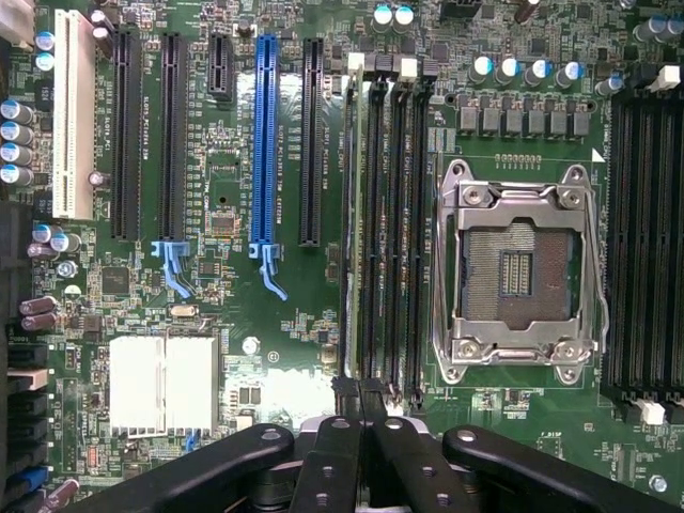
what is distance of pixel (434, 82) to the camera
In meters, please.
Close to 0.177 m.
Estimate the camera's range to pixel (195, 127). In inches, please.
Depth: 7.5 in.
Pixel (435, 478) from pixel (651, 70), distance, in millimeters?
About 199 mm.
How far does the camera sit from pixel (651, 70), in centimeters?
Its depth is about 18.1 cm.
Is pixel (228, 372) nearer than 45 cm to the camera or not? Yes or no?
Yes
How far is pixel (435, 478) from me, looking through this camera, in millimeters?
Roughly 80 mm from the viewpoint.
